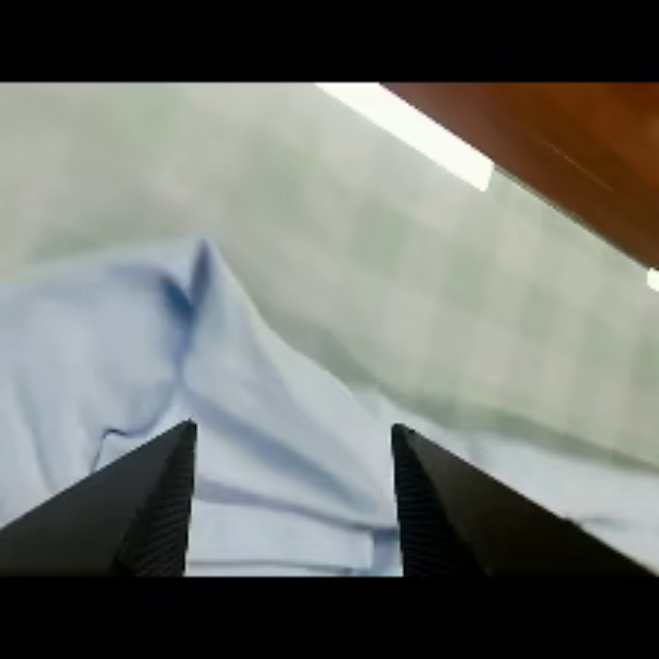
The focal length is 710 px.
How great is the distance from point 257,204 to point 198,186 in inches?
1.33

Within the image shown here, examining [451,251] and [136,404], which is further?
[451,251]

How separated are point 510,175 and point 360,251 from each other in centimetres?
14.4

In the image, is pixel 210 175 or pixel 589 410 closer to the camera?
pixel 210 175

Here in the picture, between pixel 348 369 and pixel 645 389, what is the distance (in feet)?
1.023

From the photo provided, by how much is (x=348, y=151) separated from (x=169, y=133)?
0.109 metres

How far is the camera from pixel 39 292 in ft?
0.973

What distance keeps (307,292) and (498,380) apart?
161 millimetres

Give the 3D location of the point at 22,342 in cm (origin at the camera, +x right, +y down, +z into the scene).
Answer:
(-11.6, 0.1, 28.6)

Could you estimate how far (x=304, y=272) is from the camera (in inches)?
14.94

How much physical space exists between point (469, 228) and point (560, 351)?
0.123 m

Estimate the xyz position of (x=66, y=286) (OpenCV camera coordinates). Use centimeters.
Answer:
(-10.3, -2.3, 30.3)

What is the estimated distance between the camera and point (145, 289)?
0.323 meters

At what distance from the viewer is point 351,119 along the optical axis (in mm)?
396

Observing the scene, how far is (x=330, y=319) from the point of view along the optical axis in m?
0.390

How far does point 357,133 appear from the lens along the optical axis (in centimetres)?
39.9

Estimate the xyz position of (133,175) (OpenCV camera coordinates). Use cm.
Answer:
(-7.9, -7.6, 32.4)

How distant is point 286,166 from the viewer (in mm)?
372

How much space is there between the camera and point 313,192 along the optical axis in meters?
0.383

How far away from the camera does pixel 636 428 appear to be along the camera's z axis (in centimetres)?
56.9
